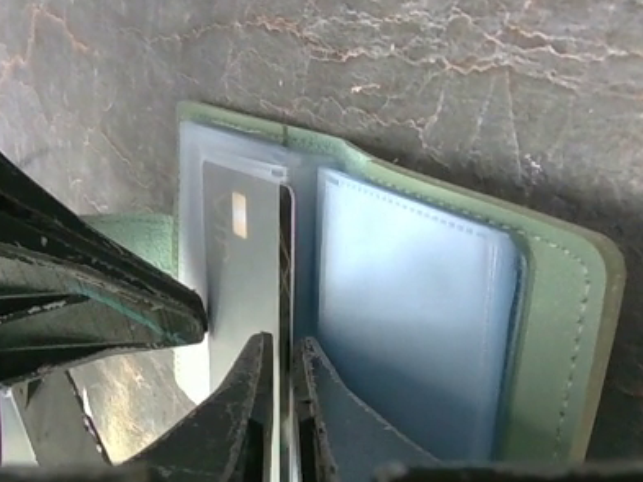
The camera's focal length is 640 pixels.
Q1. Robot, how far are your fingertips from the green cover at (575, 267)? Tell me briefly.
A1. 7.2 centimetres away.

